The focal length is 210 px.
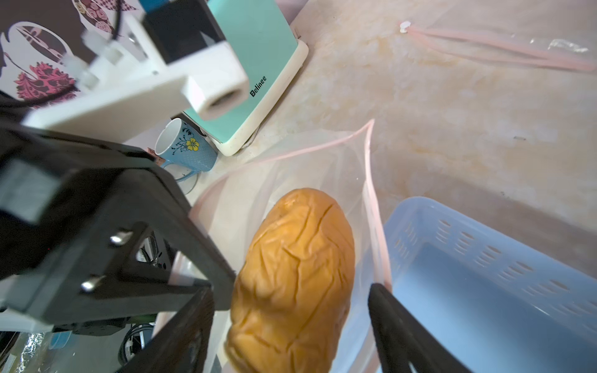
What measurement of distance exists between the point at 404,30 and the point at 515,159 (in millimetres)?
253

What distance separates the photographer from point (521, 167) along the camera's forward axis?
0.20m

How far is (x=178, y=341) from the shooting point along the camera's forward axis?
68mm

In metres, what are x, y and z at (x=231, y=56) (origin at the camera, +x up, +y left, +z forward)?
(0.055, 0.029, 0.101)

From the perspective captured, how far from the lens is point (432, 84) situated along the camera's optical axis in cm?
27.9

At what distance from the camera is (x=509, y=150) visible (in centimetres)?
20.6

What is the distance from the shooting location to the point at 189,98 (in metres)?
0.10

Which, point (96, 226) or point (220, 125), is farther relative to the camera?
point (220, 125)

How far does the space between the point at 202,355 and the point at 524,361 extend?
224mm

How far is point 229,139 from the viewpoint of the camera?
1.361 feet

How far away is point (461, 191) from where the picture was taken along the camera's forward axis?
21.3 cm

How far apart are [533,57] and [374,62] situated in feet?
0.60

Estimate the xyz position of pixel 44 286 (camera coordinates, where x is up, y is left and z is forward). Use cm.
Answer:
(-3.9, 9.7, 8.2)

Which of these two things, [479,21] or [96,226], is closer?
[96,226]

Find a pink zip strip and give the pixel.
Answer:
(311,147)

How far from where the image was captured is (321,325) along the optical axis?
0.281 ft

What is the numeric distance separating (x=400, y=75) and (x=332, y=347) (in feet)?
1.11

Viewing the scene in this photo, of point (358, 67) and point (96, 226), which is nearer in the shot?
point (96, 226)
